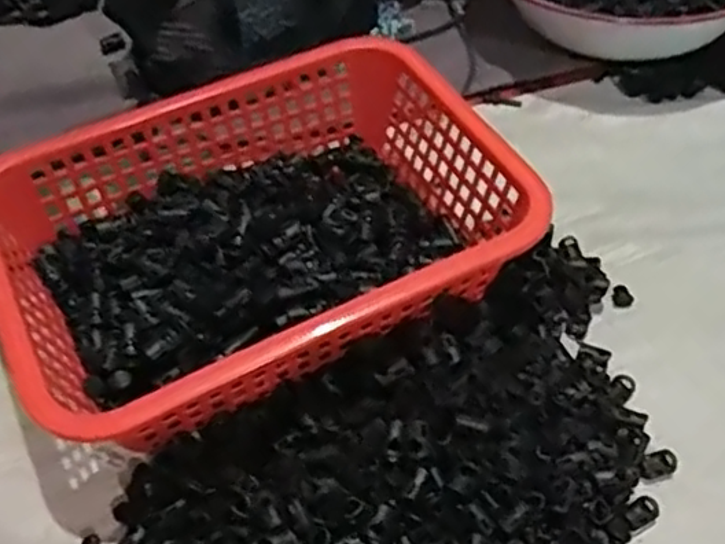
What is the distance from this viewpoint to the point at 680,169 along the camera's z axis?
606mm

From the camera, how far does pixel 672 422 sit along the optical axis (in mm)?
464

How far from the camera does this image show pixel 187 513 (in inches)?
16.03

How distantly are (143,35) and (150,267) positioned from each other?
296 millimetres

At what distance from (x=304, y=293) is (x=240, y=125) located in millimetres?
149

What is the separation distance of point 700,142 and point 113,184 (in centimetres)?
43.3

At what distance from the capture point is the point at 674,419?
0.466m

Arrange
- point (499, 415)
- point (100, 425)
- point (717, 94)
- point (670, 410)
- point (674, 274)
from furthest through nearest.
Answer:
point (717, 94) → point (674, 274) → point (670, 410) → point (499, 415) → point (100, 425)

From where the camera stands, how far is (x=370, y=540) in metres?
0.389

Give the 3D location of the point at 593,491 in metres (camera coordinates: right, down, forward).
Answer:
(0.123, 0.116, 0.418)

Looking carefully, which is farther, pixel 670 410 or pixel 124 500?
pixel 670 410

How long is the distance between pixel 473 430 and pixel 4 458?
0.262 m

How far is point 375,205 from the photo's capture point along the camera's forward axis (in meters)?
0.536

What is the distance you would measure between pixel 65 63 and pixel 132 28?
73 mm

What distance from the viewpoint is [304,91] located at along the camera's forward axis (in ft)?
1.842

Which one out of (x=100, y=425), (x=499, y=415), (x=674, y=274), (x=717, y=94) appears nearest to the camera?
(x=100, y=425)

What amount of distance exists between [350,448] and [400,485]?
0.035m

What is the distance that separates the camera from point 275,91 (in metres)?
0.550

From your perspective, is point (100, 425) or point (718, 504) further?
point (718, 504)

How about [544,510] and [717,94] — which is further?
[717,94]

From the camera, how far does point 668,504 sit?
0.429 metres

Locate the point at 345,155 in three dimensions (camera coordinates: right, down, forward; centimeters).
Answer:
(-1.2, -8.2, 59.1)

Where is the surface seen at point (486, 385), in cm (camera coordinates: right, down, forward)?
(6.8, 6.2, 43.4)
